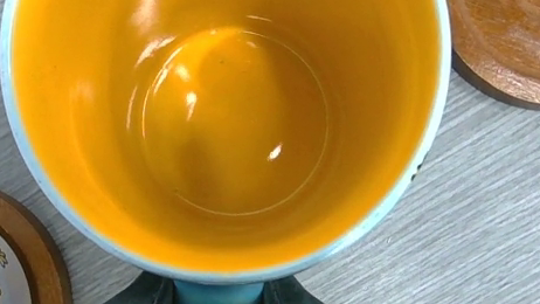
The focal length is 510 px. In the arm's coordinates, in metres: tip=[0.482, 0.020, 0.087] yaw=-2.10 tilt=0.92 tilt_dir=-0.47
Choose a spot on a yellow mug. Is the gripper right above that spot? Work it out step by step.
Yellow mug: at (225, 45)
Spot straight below the gripper: (218, 260)
Gap right in the picture ~ 0.003 m
Gap up in the picture ~ 0.061 m
Picture right, in the arm's axes = (cos(yaw), sin(yaw)) = (cos(-2.10), sin(-2.10)) = (-0.505, -0.863)
Picture up, in the arm's axes = (-sin(yaw), cos(yaw)) = (0.863, -0.505)
Move = gap right * picture right + gap up * picture up = 0.003 * (-0.505, -0.863) + 0.061 * (0.863, -0.505) = (0.051, -0.033) m
Goal = tip + move = (0.482, 0.020) + (0.051, -0.033) = (0.533, -0.013) m
Distance to move = sqrt(0.051**2 + (-0.033)**2) = 0.061 m
Lined up (within 0.02 m)? 0.061 >= 0.02, so no
